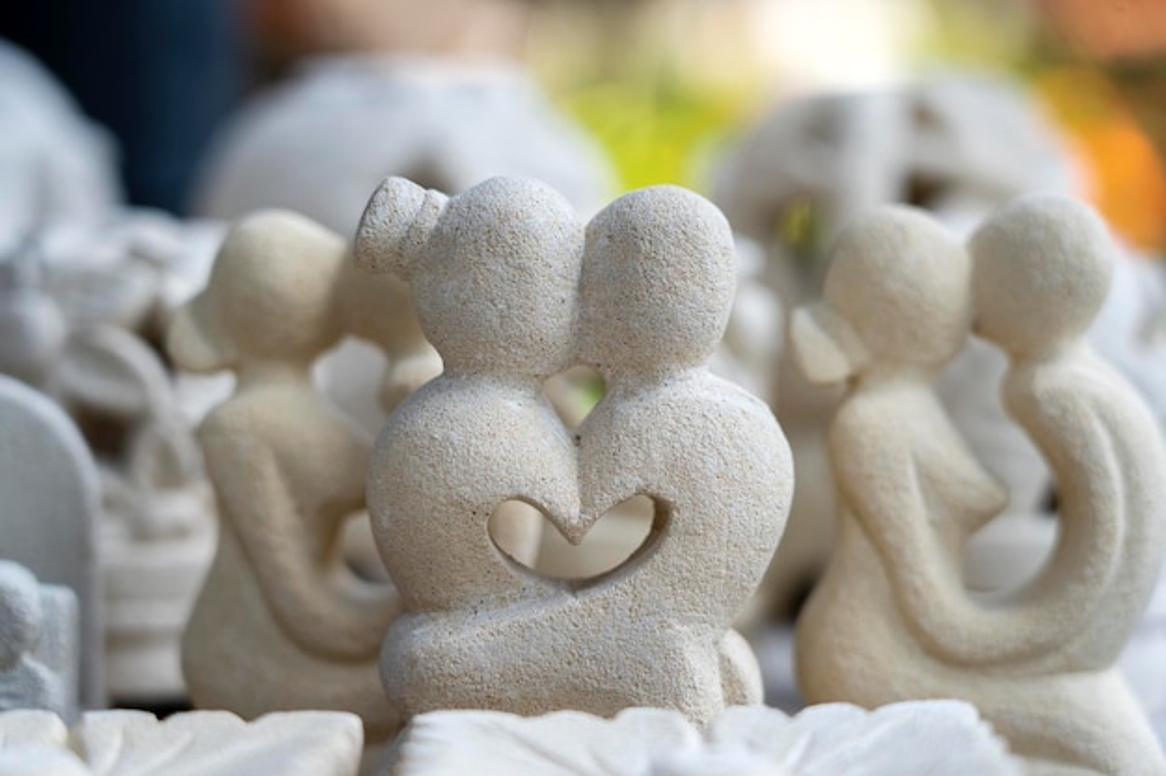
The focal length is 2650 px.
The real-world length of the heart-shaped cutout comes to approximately 4.5 centimeters.
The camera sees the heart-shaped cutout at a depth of 72.7 centimeters.
